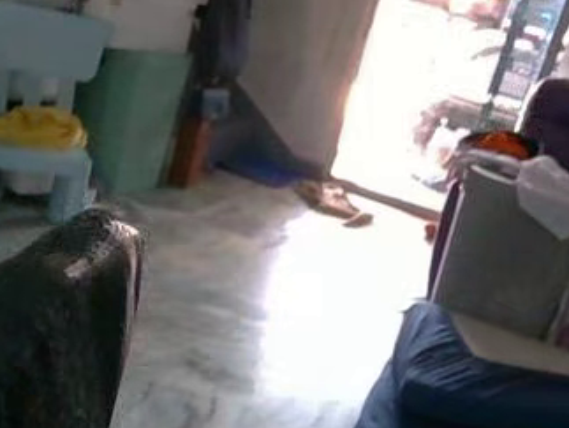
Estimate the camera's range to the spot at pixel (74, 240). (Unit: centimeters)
8.8
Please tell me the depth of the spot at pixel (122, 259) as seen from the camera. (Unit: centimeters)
9.2
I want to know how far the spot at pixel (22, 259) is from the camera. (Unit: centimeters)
8.3
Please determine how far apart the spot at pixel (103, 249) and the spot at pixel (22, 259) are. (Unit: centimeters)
1.0
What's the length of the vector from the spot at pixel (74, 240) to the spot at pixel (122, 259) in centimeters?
0.7
